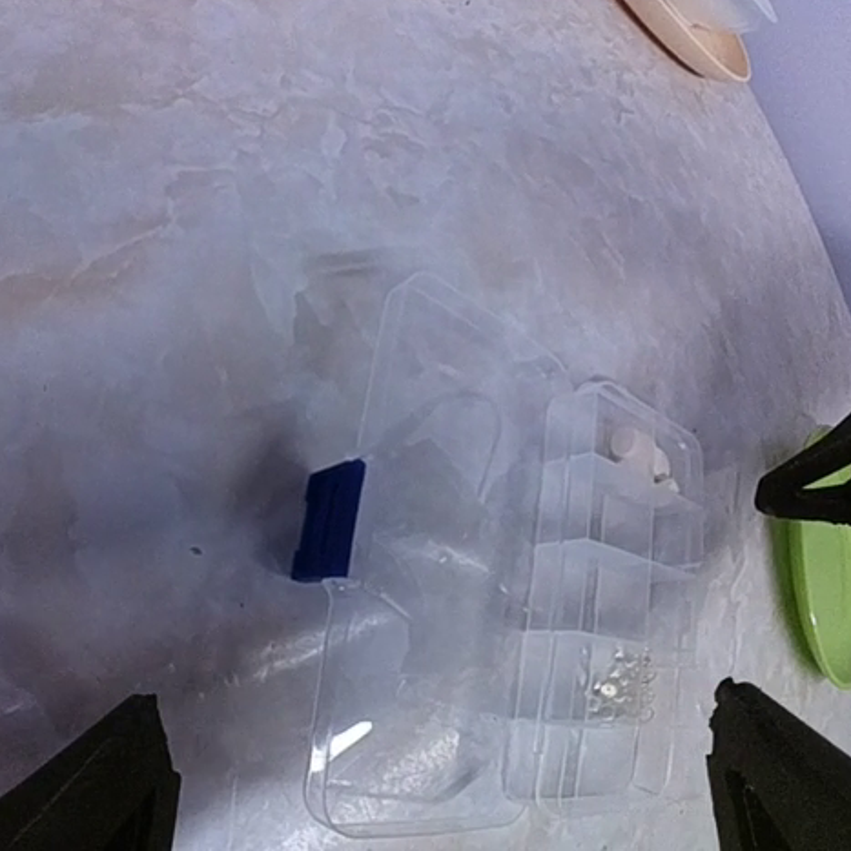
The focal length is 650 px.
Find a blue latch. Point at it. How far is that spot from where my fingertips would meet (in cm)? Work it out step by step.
Where the fingertips would meet: at (440, 733), depth ≈ 9.4 cm
Blue latch: at (328, 520), depth ≈ 13.3 cm
Ahead = object depth − fingertip depth = 13.3 − 9.4 = 3.9 cm
Right of the fingertips ≈ -2.3 cm
Down from the fingertips ≈ -2.9 cm
Total distance = √(ahead² + right² + down²) = √(3.9² + (-2.3)² + (-2.9)²) = 5.4 cm
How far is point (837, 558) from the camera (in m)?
0.325
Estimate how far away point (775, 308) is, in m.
0.360
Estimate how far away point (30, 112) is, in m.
0.121
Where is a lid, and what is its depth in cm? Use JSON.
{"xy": [412, 596], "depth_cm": 15.4}
